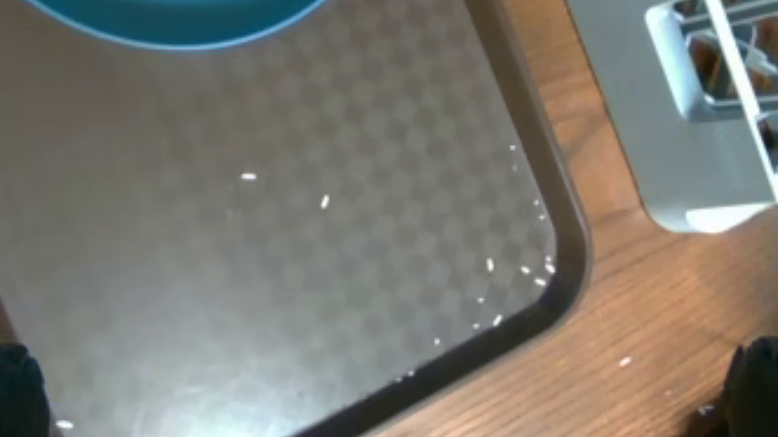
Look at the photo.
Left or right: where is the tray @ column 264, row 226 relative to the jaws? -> left
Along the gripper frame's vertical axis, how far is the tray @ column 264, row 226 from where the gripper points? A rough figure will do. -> 15 centimetres down
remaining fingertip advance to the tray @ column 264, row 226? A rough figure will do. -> 25 centimetres
